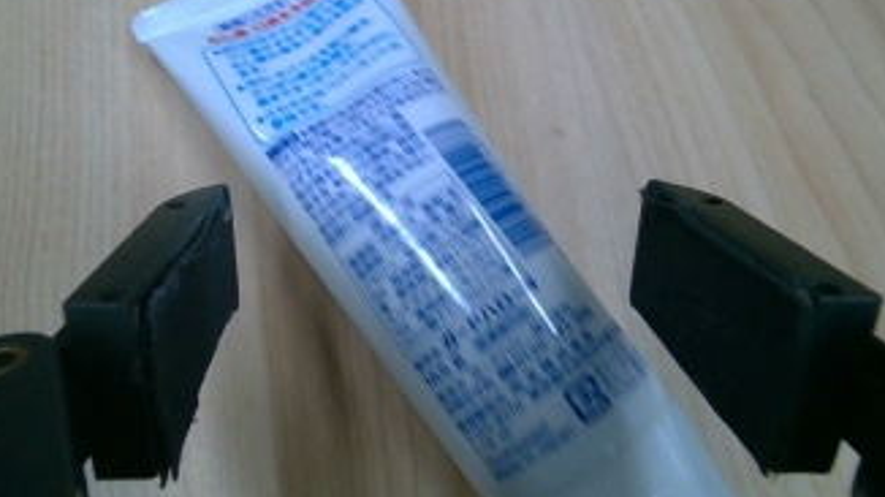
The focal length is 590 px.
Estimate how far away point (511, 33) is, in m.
0.157
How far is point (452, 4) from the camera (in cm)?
15.8
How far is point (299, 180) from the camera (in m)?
0.117
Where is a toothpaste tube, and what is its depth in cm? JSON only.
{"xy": [291, 47], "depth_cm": 13.8}
